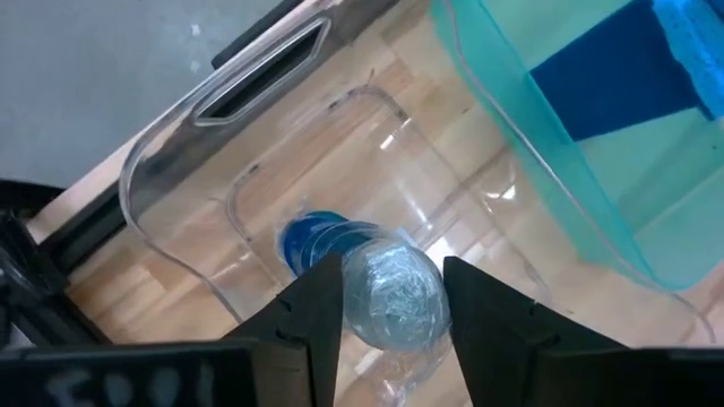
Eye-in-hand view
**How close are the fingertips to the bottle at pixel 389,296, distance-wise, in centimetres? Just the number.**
1.9

